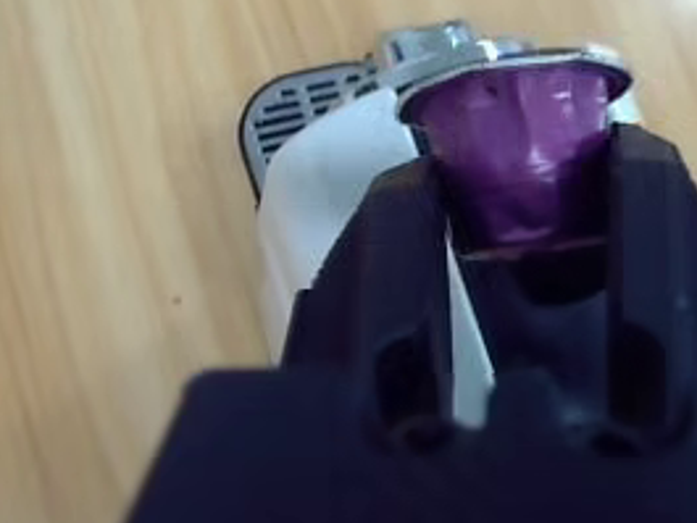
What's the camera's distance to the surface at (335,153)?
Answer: Approx. 0.179 m
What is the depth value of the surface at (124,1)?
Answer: Approx. 0.389 m
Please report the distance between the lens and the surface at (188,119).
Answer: Approx. 0.385 m
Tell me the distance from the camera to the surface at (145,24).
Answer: Approx. 0.389 m
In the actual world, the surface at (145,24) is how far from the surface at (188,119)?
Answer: Approx. 0.050 m
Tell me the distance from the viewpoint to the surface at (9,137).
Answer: Approx. 0.373 m
